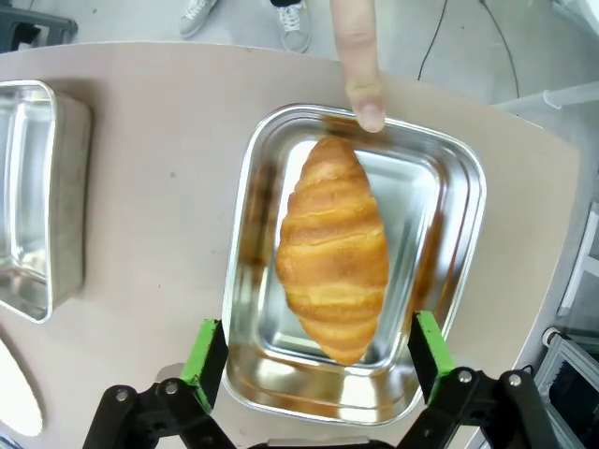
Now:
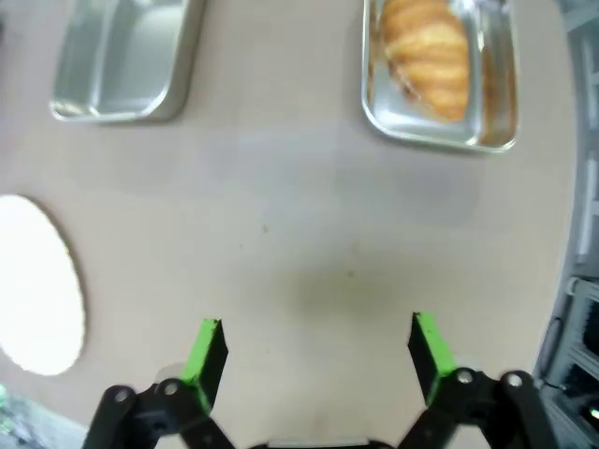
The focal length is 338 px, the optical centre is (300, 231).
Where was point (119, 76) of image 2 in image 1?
[28, 228]
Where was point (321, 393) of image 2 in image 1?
out of view
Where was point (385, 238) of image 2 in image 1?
[266, 427]
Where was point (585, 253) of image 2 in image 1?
[567, 306]
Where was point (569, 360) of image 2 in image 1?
hidden
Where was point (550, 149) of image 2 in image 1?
[480, 364]
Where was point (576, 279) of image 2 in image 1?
[554, 331]
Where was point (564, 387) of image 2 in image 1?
hidden
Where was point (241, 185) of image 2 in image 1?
[139, 364]
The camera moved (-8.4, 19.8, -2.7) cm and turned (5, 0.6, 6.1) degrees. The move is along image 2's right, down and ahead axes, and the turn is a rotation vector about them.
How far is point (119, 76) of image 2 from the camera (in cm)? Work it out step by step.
Match in image 1: (28, 228)
Lens distortion: too large to triangulate
Estimated depth ≈ 27.2 cm
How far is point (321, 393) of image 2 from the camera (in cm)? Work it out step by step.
Match in image 1: out of view, so can't triangulate
Estimated depth ≈ 30.2 cm
